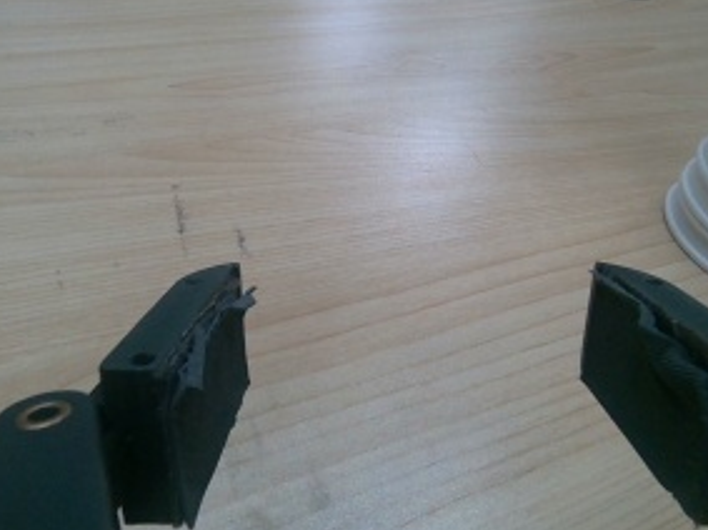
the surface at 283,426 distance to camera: 16 centimetres
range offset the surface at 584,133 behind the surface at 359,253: 8 centimetres
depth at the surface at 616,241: 23 centimetres
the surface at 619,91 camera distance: 33 centimetres
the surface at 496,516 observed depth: 15 centimetres
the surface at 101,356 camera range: 17 centimetres
